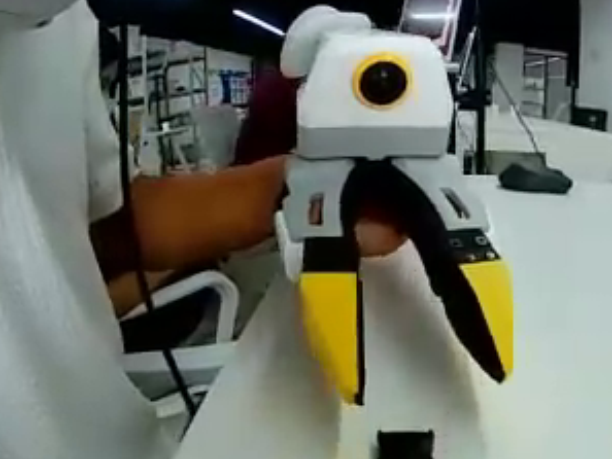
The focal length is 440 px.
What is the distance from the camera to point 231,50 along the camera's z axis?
22.064ft

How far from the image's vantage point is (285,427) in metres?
0.158

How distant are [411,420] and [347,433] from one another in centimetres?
2.5

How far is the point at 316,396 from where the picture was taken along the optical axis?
0.574 feet

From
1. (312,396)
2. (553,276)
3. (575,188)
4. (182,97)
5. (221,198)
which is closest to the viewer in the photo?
(312,396)

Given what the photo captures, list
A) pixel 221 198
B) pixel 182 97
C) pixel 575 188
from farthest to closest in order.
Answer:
pixel 182 97 → pixel 575 188 → pixel 221 198

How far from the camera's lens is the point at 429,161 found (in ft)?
0.711

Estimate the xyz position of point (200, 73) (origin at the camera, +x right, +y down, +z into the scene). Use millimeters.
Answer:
(-1673, -2373, 6213)

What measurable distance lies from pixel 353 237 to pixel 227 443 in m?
0.101

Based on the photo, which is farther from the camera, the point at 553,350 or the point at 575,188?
the point at 575,188

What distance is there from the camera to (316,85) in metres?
0.198

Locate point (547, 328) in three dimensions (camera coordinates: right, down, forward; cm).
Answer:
(12.6, 5.0, 19.9)

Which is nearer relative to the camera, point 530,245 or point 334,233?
point 334,233

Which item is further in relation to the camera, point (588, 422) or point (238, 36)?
point (238, 36)

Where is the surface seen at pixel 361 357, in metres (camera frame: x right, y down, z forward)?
(0.019, 0.044, 0.146)

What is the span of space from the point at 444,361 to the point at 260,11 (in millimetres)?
6564

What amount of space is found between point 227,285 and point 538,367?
2.064 ft

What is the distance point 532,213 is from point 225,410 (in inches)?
14.80

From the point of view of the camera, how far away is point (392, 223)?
238 mm

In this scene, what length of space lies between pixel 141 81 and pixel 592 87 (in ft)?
18.165

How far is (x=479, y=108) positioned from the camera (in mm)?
1584

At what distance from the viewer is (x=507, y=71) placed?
5.504 m

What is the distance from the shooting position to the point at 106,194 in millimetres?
348
